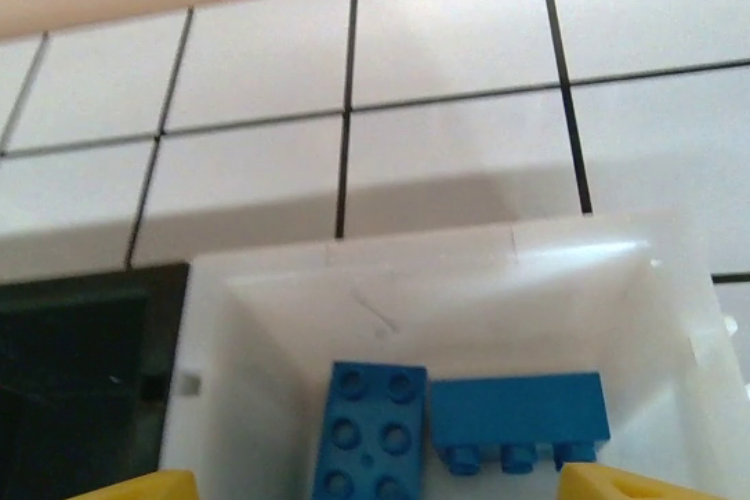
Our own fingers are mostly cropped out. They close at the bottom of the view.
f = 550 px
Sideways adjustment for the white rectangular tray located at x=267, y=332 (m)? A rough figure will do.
0.03 m to the left
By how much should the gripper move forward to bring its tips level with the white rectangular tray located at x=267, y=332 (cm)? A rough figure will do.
7 cm
